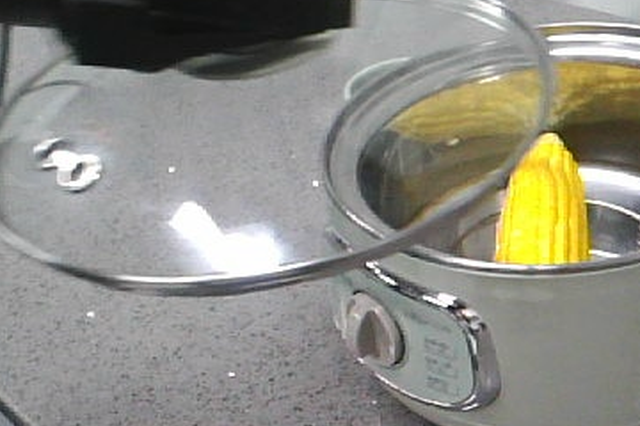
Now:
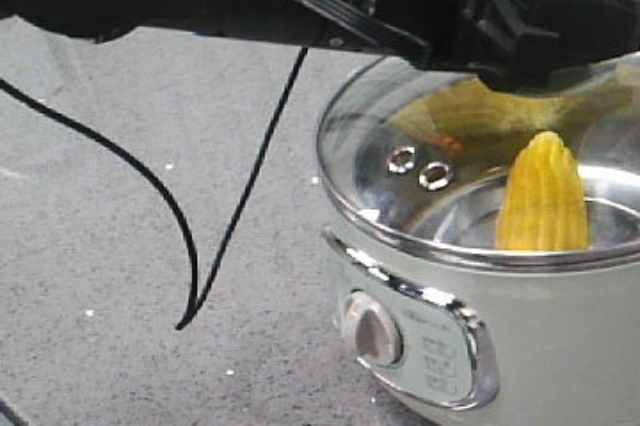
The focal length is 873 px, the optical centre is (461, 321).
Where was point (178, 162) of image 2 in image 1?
[181, 165]
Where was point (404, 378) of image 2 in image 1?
[405, 380]
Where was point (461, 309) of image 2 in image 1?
[462, 310]
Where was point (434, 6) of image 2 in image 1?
moved
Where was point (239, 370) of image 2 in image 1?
[240, 371]
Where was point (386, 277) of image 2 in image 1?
[388, 279]
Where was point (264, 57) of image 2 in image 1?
hidden
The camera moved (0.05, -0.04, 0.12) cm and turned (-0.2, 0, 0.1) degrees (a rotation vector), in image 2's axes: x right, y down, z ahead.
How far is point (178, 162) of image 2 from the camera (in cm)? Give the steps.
Same point in image 1: (181, 165)
Lens distortion: small
Without the rotation = (181, 165) rotated by (0.2, 0, -0.1) degrees = (181, 162)
Shift in x = 181 - 178 = 3 px, too small to triangulate
Depth by eye ≈ 72.1 cm
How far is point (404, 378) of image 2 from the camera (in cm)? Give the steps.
Same point in image 1: (405, 380)
Lens distortion: small
Without the rotation = (405, 380) rotated by (0.2, 0, -0.1) degrees = (405, 377)
Shift in x = 405 - 404 = 1 px, too small to triangulate
Depth by eye ≈ 42.3 cm
